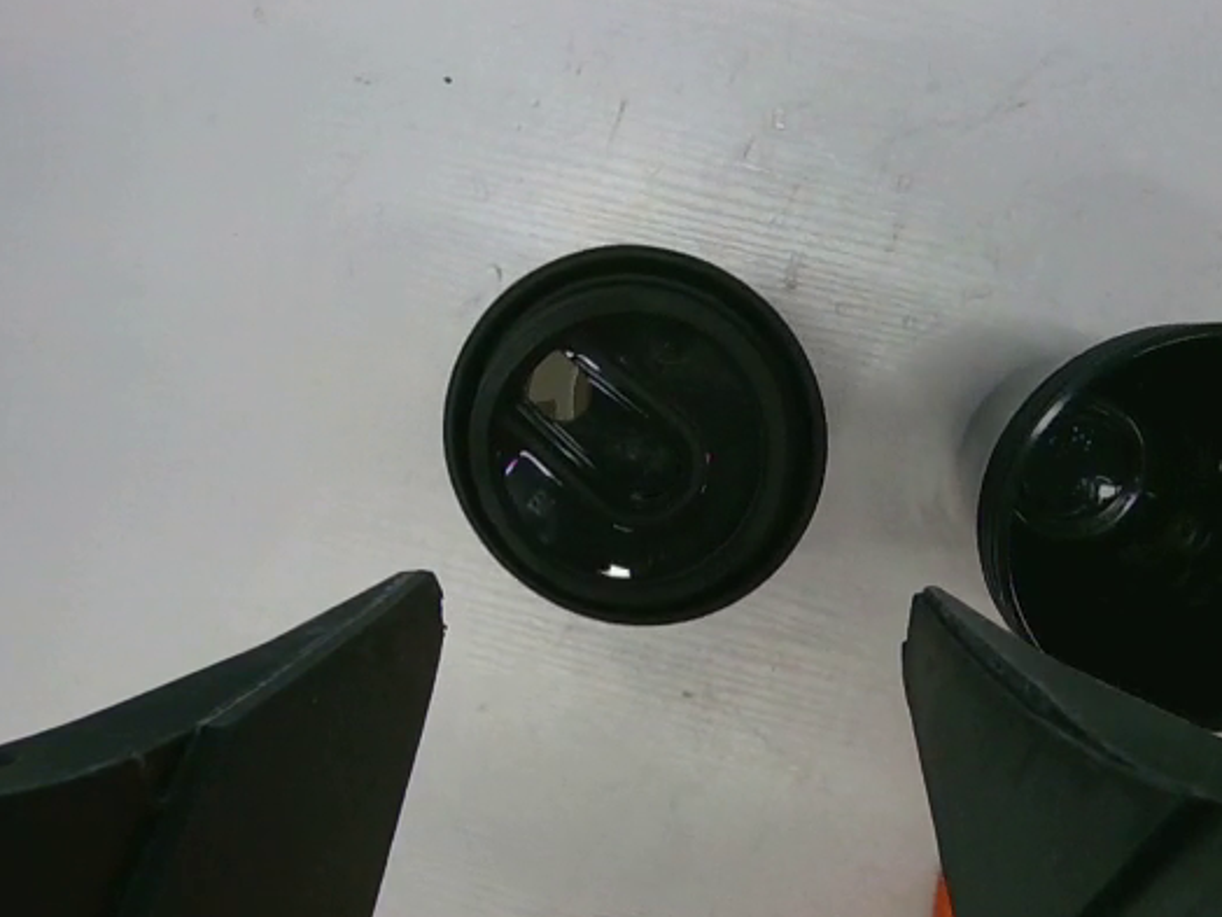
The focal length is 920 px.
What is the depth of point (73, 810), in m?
0.065
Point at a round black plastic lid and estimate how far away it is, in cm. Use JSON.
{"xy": [640, 432], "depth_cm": 20.3}
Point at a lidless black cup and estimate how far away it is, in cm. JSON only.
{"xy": [1204, 495], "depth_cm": 25.5}
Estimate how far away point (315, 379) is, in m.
0.314
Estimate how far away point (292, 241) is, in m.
0.306
